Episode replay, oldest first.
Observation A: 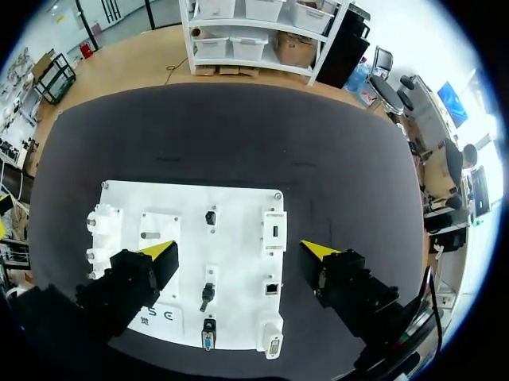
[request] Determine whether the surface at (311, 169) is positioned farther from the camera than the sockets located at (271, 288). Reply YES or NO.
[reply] YES
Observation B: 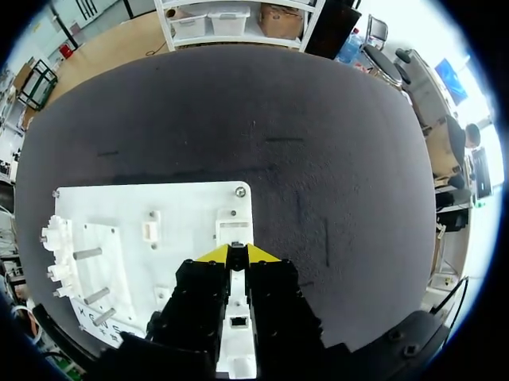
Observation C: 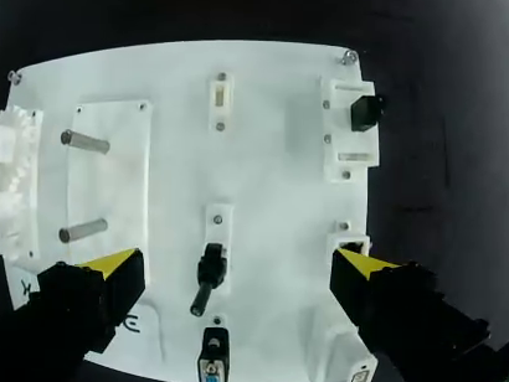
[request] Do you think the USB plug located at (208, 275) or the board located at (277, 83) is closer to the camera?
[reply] The USB plug
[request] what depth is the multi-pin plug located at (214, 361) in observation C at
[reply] 11.9 centimeters
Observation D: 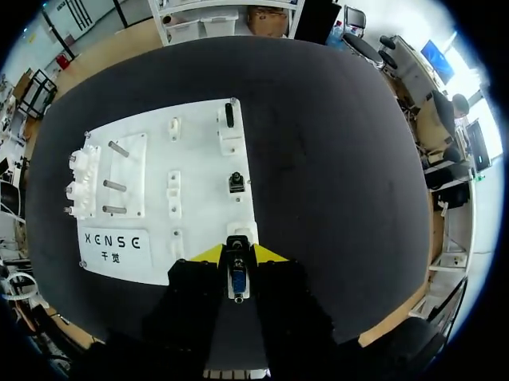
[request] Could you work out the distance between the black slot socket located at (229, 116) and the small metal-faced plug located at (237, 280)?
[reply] 15.9 centimeters
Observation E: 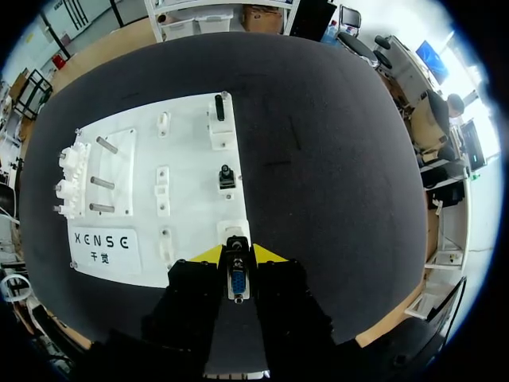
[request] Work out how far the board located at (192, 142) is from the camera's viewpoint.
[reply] 19.7 centimeters
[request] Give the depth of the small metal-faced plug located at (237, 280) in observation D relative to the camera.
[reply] 9.8 centimeters
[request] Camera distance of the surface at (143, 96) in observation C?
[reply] 15.2 centimeters
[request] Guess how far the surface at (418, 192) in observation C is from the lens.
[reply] 16.8 centimeters
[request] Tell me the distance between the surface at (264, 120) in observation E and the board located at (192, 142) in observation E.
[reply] 10.2 centimeters
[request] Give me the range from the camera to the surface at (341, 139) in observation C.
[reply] 13.7 centimeters
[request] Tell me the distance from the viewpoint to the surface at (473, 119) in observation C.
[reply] 16.8 centimeters
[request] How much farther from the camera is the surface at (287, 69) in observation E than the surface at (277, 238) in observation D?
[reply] 4.4 centimeters
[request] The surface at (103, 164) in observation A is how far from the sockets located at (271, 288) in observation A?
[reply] 34.0 centimeters
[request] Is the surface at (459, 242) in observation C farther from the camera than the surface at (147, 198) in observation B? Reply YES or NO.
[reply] YES
